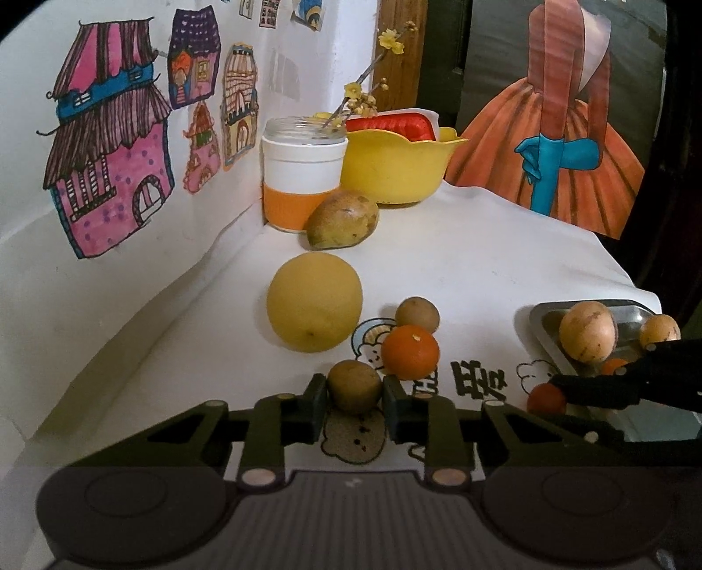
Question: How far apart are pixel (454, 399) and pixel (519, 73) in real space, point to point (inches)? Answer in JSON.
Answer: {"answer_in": 29.8}

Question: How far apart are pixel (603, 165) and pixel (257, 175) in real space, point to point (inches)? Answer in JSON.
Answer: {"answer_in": 33.8}

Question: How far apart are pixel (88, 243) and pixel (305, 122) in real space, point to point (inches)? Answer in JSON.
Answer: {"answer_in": 10.0}

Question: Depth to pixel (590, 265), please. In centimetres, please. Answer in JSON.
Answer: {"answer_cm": 34.9}

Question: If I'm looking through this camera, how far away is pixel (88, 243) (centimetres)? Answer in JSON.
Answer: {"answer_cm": 10.9}

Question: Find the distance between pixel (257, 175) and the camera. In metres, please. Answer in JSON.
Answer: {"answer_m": 0.287}

